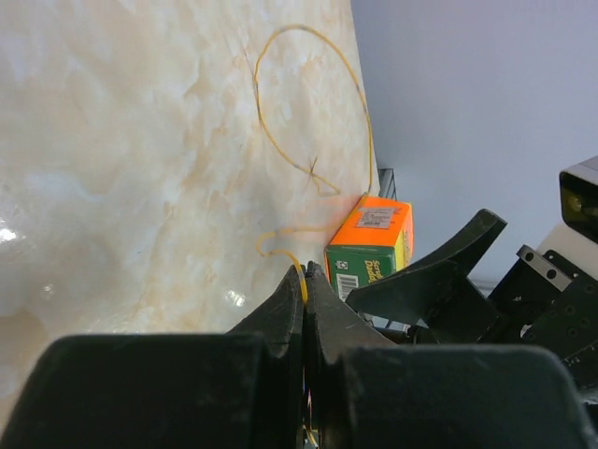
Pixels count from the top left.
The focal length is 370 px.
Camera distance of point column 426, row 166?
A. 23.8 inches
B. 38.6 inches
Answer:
A.
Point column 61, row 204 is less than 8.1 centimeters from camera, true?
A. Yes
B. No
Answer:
B.
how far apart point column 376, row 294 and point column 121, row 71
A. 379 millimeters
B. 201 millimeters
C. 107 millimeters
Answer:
B.
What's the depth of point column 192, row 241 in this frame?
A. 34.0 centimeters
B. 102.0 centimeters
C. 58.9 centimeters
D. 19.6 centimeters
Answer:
D.
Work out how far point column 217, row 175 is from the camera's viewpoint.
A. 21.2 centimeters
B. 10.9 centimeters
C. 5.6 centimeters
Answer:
A.
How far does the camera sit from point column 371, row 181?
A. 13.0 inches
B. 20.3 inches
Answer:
B.
